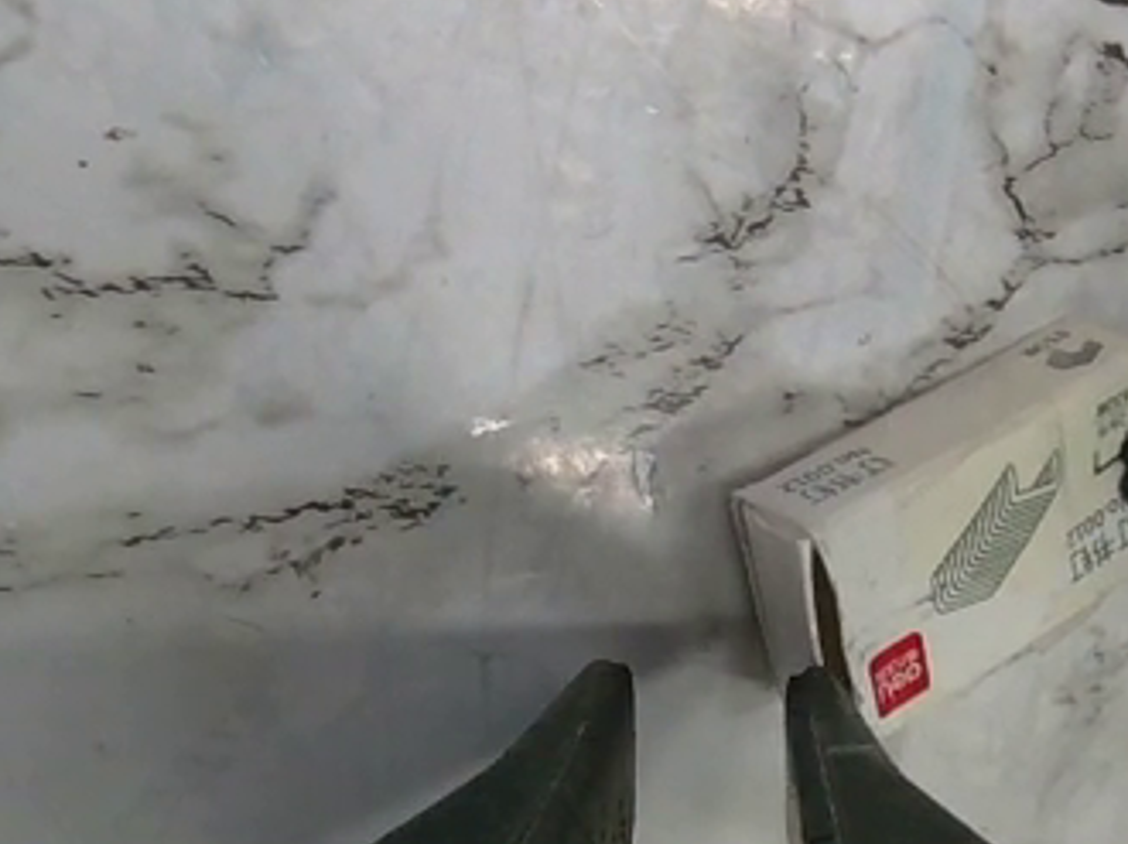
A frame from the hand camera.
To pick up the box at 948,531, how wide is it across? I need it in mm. 35
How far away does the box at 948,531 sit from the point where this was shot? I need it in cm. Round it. 15
